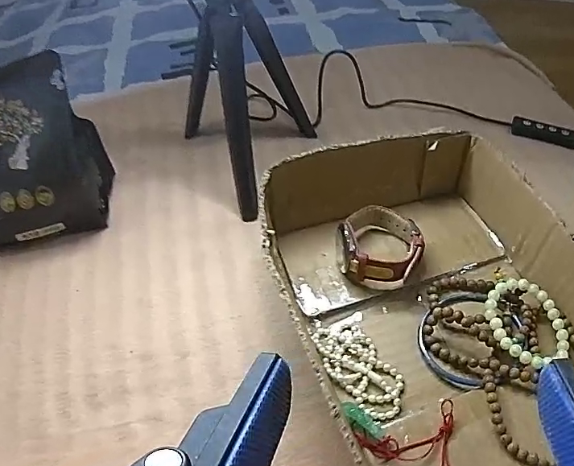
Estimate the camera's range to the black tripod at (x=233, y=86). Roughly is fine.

About 349mm.

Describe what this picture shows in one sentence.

An open cardboard box holding a watch, bead strands and other jewellery sits on a light brown surface, with a black tripod and a dark printed bag nearby and the gripper's blue-and-black fingers in the foreground.

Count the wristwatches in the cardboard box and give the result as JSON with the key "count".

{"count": 1}

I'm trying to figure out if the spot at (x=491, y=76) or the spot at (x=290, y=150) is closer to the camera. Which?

The spot at (x=290, y=150).

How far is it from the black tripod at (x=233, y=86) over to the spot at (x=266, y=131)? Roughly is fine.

About 113mm.

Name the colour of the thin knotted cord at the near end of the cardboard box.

Red

